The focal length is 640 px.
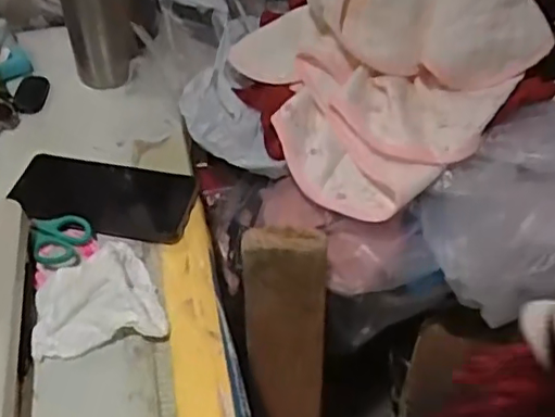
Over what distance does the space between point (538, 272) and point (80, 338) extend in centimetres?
38.1

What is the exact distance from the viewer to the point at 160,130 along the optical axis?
65.6cm

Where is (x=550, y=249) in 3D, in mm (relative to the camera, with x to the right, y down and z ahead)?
(236, 35, 576)

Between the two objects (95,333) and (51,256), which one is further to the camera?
(51,256)

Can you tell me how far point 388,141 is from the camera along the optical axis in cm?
66.8

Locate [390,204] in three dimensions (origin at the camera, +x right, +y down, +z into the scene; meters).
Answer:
(0.110, -0.004, 0.637)

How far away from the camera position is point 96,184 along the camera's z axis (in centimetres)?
81.5

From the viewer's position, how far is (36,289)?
505 mm

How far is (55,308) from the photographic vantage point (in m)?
0.48

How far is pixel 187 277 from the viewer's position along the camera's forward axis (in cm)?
53.1

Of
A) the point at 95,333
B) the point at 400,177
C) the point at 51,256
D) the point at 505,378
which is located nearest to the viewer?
the point at 505,378

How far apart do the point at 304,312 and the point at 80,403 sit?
0.22 m

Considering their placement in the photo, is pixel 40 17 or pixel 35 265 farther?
pixel 40 17

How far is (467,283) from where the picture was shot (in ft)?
1.95

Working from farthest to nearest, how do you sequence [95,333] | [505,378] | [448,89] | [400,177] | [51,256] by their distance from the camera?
[448,89], [400,177], [51,256], [95,333], [505,378]

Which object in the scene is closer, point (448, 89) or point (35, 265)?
point (35, 265)

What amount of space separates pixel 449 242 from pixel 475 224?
32 millimetres

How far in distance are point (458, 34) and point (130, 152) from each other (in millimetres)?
353

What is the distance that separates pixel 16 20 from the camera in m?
0.80

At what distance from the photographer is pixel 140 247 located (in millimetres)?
544

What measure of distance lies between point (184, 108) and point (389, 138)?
0.712ft

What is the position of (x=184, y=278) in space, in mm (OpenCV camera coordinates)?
(-78, 58, 530)

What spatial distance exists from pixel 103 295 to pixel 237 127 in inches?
10.63
